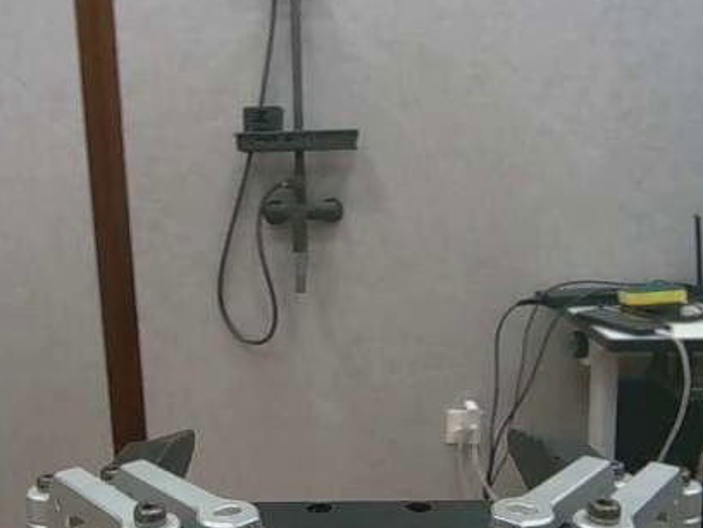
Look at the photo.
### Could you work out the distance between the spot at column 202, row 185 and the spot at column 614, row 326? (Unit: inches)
The distance is about 38.8 inches.

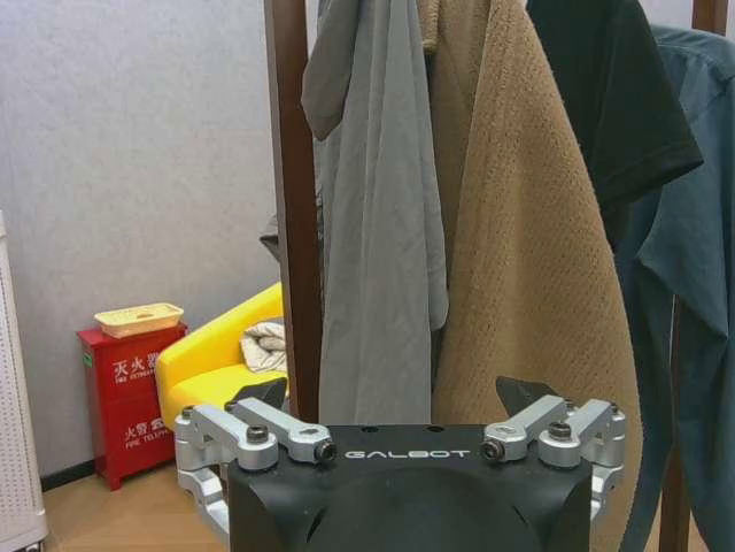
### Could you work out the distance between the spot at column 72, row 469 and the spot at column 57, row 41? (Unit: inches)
The distance is about 62.8 inches.

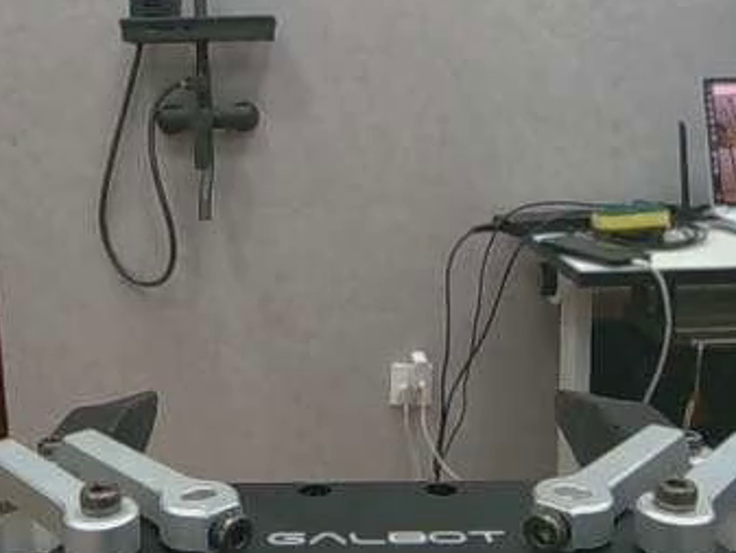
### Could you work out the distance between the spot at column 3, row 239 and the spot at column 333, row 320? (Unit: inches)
The distance is about 26.4 inches.

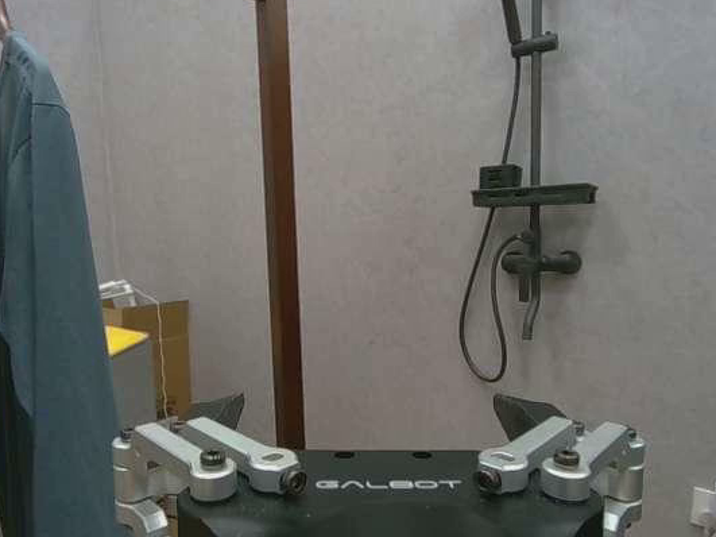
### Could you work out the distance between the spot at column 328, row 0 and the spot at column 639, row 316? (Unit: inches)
The distance is about 51.3 inches.

